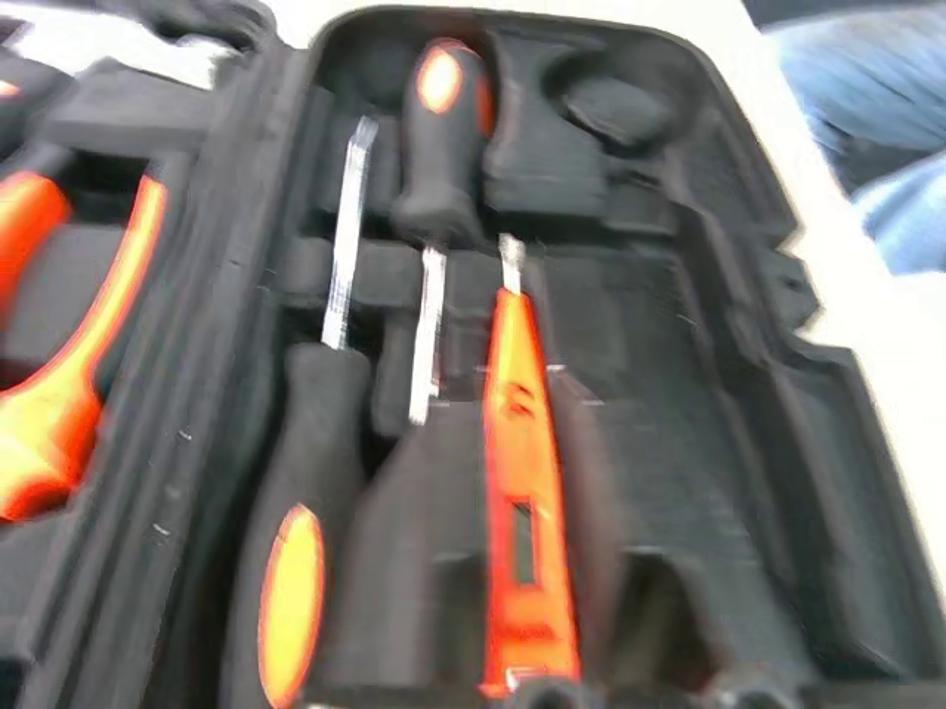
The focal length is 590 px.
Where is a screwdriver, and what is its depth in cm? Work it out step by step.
Pixel: (448, 110)
Edges: (398, 229), (482, 235)
Apparent size = sqrt((482 - 398)^2 + (235 - 229)^2) = 84 px
True size ≈ 2.3 cm
Depth = focal length * true size / apparent size = 590 * 2.3 / 84 = 16.2 cm
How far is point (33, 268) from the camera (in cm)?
13.7
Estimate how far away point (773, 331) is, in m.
0.138
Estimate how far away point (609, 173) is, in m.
0.174
